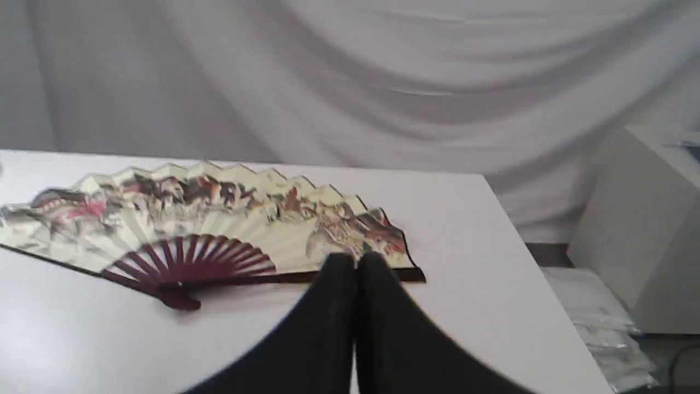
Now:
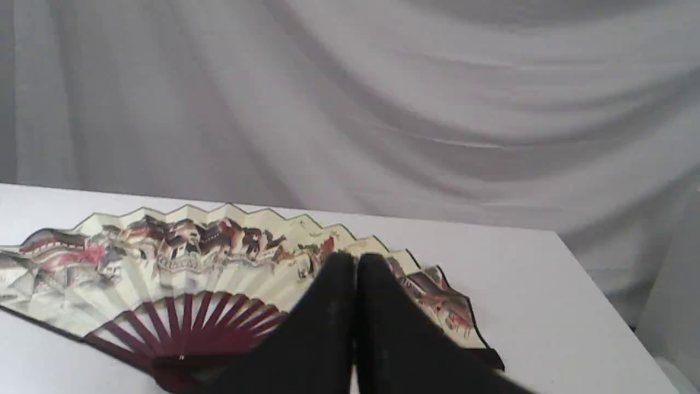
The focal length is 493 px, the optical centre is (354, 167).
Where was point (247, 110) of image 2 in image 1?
[214, 65]
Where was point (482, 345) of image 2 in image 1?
[411, 265]
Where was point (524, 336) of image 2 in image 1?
[445, 258]
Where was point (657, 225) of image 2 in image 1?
[592, 159]
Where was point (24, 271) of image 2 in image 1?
[39, 224]
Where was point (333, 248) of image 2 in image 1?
[296, 196]
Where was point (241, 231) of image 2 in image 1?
[218, 184]
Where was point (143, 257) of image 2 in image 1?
[137, 209]
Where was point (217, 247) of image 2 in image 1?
[199, 199]
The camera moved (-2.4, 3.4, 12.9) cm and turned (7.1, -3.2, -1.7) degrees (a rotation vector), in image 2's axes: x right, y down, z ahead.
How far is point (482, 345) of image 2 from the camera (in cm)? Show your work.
Same point in image 1: (411, 265)
Lens distortion: small
With the camera's turn undone = (411, 265) rotated by (-7.1, 3.2, 1.7) degrees = (438, 334)
Parallax in x = 438 − 482 = -44 px
Pixels from centre = 438 − 354 = 84 px
Depth = (focal length × move right − pixels from centre × move ahead) ÷ parallax = (493 × (-2.4) − 84 × 12.9) ÷ (-44) = (-1183.2 − 1083.6) ÷ (-44) = -2266.8 ÷ (-44) = 51.5 cm
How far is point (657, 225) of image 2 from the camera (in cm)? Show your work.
Same point in image 1: (592, 159)
Lens distortion: small
With the camera's turn undone = (592, 159) rotated by (-7.1, 3.2, 1.7) degrees = (628, 229)
Parallax in x = 628 − 657 = -29 px
Pixels from centre = 628 − 354 = 274 px
Depth = (focal length × move right − pixels from centre × move ahead) ÷ parallax = (493 × (-2.4) − 274 × 12.9) ÷ (-29) = (-1183.2 − 3534.6) ÷ (-29) = -4717.8 ÷ (-29) = 162.7 cm
